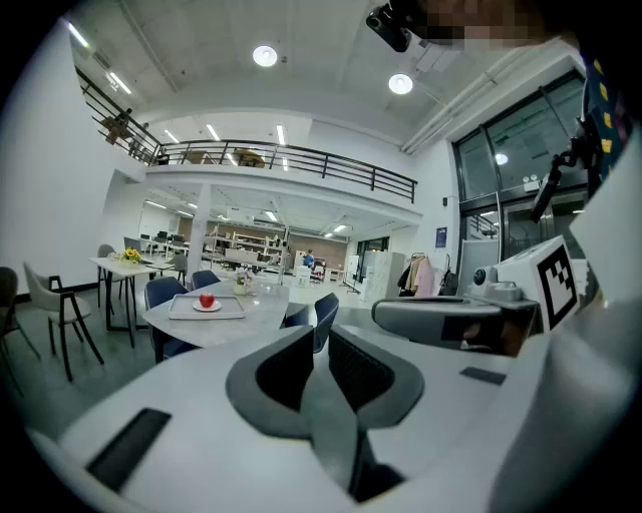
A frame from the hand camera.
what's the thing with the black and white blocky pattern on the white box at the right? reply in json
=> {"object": "fiducial marker"}
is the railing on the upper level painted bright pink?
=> no, the upper railing is dark, not pink.
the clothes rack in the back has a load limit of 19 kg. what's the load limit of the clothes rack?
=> the clothes rack's load limit is 19 kg.
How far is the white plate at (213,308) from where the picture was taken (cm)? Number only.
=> 67
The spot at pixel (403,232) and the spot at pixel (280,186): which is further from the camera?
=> spot at pixel (403,232)
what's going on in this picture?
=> a fisheye view from a gripper shows a bright, open two-level workspace with tables, chairs, a railed balcony and large windows.
